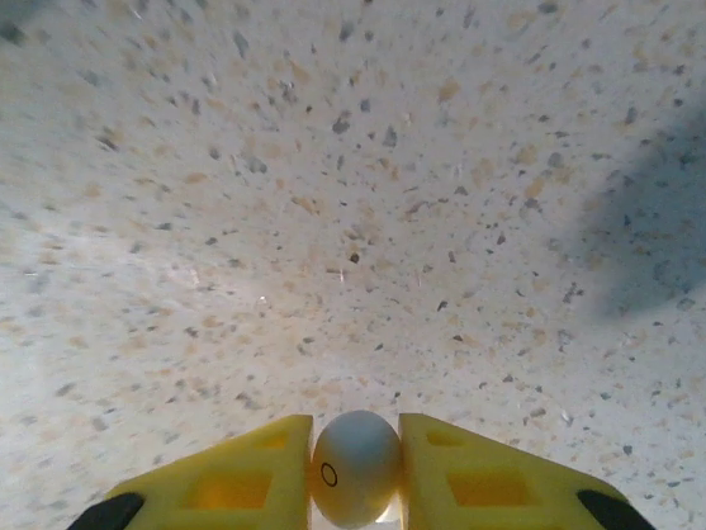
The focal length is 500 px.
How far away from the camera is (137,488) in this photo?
0.07m

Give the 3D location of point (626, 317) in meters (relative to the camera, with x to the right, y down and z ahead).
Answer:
(0.060, 0.012, 0.109)

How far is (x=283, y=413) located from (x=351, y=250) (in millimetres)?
44

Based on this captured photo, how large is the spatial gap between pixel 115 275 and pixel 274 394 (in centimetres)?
4.4

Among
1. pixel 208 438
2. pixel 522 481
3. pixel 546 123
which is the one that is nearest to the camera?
pixel 522 481

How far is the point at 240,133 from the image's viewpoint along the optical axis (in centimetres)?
9.6

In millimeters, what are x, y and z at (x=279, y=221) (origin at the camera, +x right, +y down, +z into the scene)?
(-15, -9, 102)

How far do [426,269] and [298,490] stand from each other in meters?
0.05

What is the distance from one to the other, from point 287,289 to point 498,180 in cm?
4.9

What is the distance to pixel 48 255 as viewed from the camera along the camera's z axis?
105mm

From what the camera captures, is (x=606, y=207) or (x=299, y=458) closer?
(x=299, y=458)

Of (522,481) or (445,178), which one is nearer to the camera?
(522,481)

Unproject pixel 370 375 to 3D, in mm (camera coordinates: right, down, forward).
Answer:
(4, 25, 115)

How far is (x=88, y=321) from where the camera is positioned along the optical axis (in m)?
0.11

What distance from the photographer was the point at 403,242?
0.339 ft

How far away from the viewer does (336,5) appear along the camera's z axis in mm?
88

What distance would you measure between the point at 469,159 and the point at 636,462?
88mm

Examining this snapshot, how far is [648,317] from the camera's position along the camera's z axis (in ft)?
0.36

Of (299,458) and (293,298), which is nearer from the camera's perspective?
(299,458)

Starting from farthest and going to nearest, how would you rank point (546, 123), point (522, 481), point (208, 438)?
1. point (208, 438)
2. point (546, 123)
3. point (522, 481)

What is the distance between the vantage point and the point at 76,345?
112 millimetres

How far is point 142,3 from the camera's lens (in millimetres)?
87

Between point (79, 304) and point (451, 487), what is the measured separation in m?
0.09
